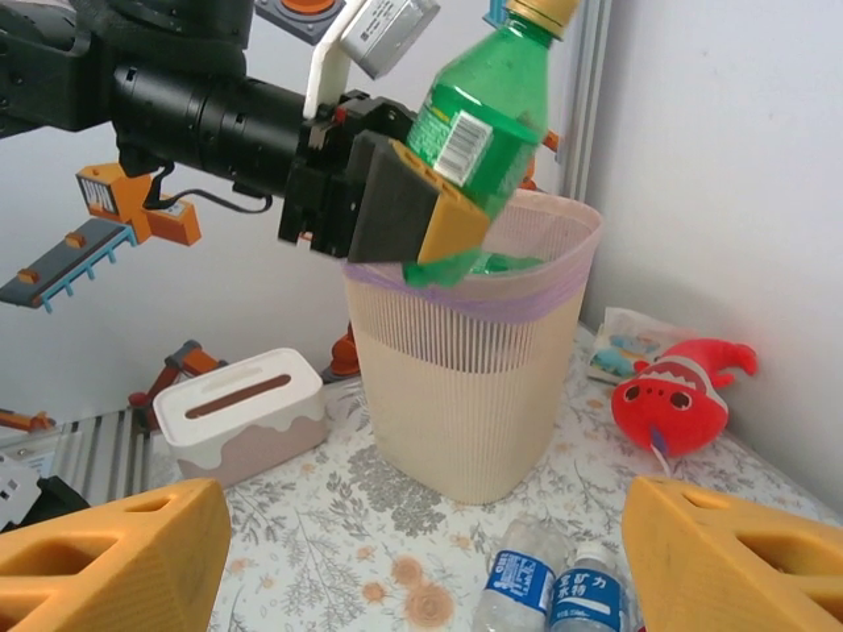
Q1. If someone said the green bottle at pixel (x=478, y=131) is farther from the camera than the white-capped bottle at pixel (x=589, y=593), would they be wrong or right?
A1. wrong

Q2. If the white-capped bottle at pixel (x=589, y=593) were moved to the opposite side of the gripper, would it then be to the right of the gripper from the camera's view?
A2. no

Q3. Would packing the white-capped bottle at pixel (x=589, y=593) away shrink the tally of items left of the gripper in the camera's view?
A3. no

